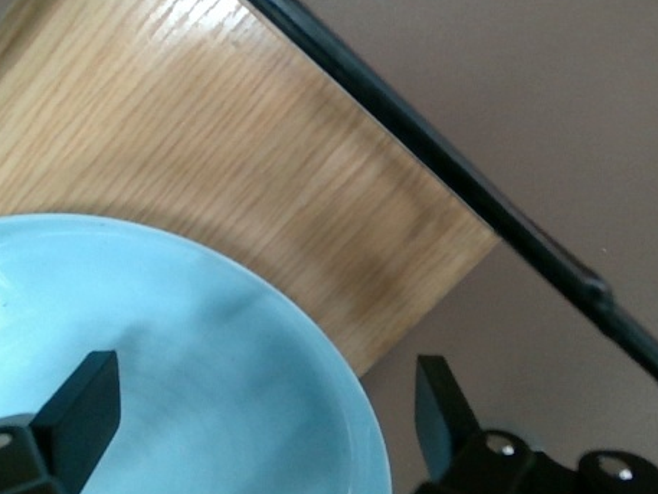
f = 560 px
**How far must the jaws travel forward to reach the level of the pale blue plate at pixel (249, 419) (mm)?**
15 mm.

**Please report the left/right offset of the pale blue plate at pixel (249, 419) from the gripper. I need it in mm.**
Left: 8 mm.

